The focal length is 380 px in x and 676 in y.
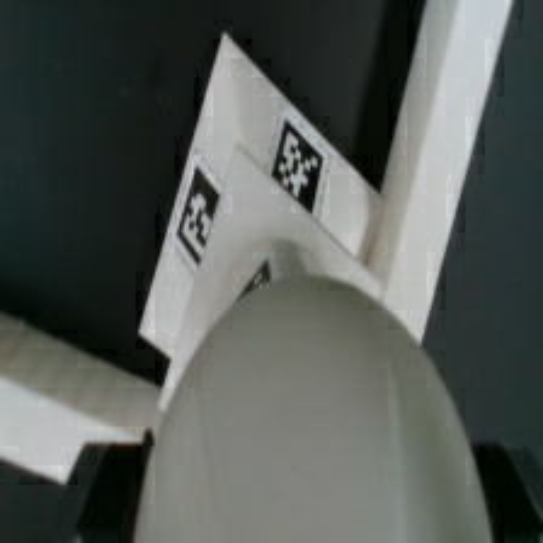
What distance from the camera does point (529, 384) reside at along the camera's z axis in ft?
0.696

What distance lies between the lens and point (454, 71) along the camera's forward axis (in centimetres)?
15.0

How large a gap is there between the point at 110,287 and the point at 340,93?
120 millimetres

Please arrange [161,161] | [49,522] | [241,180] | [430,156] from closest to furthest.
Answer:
[241,180]
[430,156]
[161,161]
[49,522]

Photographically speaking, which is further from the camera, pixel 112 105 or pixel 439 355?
pixel 439 355

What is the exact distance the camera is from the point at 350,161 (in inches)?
7.22

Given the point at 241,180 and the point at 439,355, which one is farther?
the point at 439,355

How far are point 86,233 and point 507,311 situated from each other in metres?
0.214

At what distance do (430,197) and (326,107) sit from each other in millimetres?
52

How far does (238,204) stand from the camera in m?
0.125

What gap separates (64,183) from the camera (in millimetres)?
174

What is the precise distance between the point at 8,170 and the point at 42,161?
0.60 inches

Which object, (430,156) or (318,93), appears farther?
(318,93)

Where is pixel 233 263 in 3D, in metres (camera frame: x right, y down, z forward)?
(-0.014, -0.001, 0.126)

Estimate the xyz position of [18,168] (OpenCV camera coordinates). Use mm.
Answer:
(-115, -25, 171)

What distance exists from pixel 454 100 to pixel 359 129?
43 mm

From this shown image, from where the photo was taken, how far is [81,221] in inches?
6.98

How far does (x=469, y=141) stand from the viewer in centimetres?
15.4

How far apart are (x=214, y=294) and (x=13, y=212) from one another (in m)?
0.110

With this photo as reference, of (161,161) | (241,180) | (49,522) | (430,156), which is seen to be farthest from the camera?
(49,522)

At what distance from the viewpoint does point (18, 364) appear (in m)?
0.162

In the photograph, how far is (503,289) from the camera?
0.201 m

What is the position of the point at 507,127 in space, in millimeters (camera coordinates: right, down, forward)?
(114, -39, 188)
